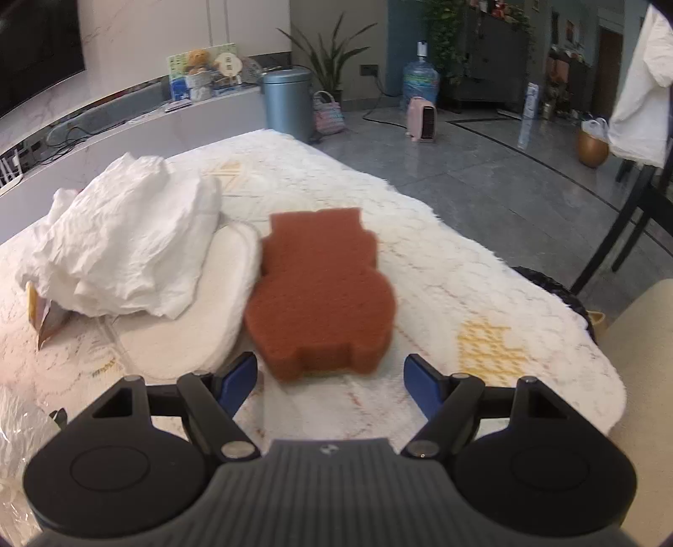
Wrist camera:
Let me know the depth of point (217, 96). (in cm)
129.4 centimeters

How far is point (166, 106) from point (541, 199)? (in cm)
185.8 centimeters

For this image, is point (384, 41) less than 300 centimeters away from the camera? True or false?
true

